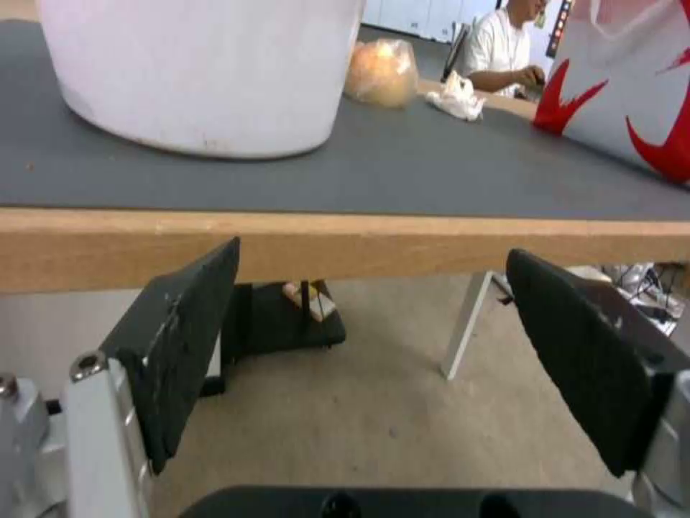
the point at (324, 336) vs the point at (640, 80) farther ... point at (324, 336)
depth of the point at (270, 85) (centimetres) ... 19.8
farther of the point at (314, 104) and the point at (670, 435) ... point at (314, 104)
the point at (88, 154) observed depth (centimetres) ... 18.3
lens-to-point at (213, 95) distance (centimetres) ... 18.9
